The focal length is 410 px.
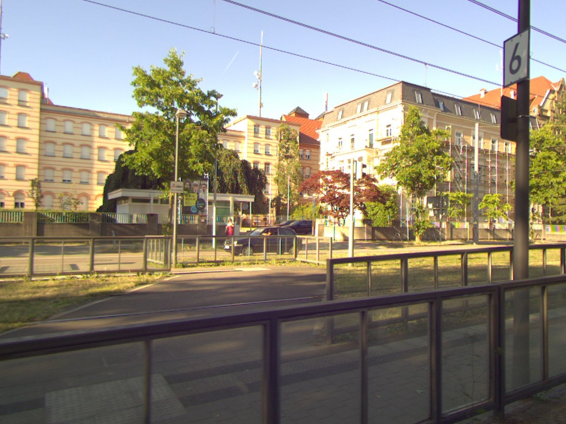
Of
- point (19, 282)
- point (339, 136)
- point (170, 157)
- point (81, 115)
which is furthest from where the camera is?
point (81, 115)

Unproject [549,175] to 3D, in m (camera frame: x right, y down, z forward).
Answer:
(25.23, -3.29, 38.56)

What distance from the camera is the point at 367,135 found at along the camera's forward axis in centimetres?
5399

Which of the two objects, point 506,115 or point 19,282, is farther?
point 19,282

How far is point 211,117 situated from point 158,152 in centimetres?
313

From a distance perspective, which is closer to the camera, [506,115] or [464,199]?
[506,115]

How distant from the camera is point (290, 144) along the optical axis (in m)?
73.4

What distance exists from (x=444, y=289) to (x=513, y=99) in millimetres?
5917

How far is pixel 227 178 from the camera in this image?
1454 inches

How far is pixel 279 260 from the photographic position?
13769 mm

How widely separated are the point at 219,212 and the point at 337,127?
34.7 meters

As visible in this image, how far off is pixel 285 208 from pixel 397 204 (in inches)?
913

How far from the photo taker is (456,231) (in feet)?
136

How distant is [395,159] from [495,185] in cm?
3521

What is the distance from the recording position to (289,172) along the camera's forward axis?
7118 centimetres

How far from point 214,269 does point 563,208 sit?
210ft

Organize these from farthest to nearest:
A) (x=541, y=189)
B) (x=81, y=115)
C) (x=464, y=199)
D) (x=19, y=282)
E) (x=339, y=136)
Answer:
(x=81, y=115) → (x=339, y=136) → (x=464, y=199) → (x=541, y=189) → (x=19, y=282)

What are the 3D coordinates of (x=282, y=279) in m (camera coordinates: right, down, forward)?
(-0.02, 1.50, 9.51)

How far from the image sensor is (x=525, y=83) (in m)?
3.26

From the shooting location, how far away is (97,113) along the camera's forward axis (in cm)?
7106

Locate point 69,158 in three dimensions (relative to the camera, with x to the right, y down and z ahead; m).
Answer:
(-35.37, -8.54, 69.29)

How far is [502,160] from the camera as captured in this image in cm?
6001

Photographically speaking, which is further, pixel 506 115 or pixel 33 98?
pixel 33 98
